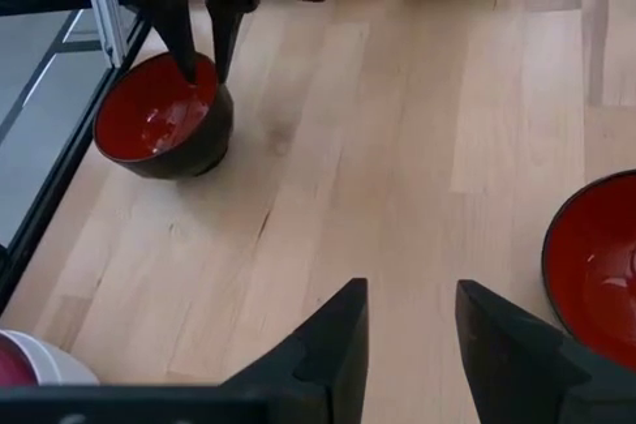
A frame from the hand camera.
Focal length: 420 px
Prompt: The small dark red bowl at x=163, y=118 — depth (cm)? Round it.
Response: 38 cm

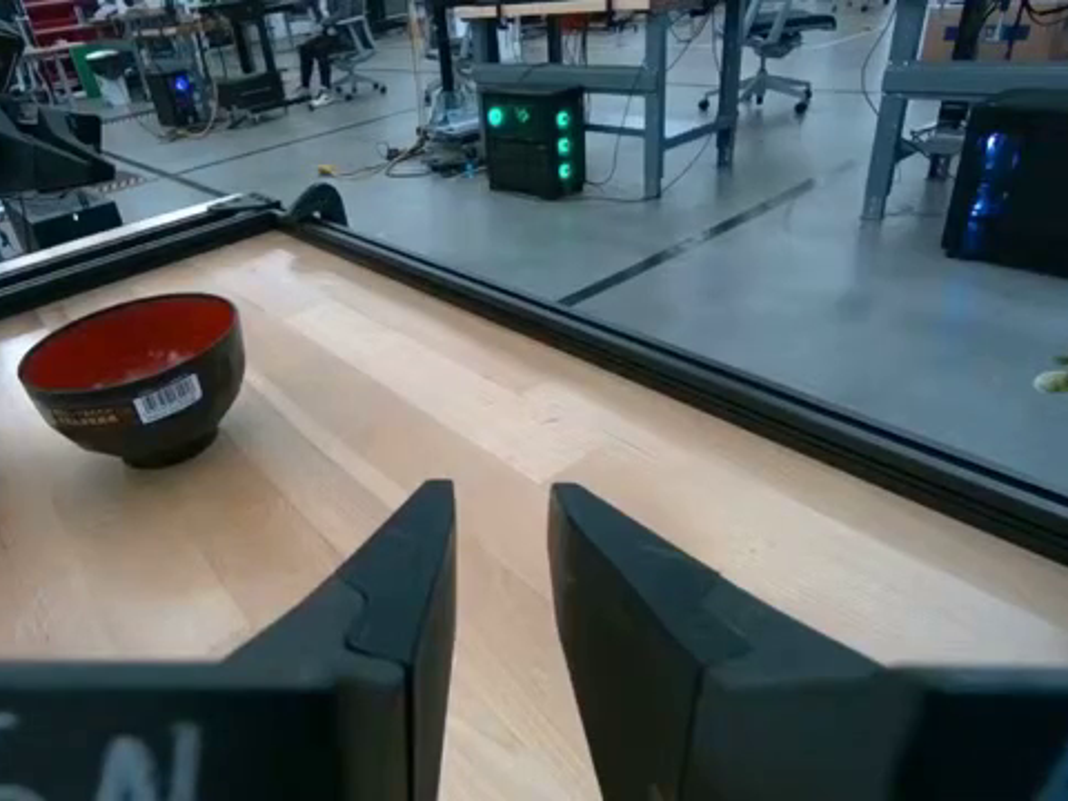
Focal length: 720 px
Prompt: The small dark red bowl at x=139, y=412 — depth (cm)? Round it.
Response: 35 cm

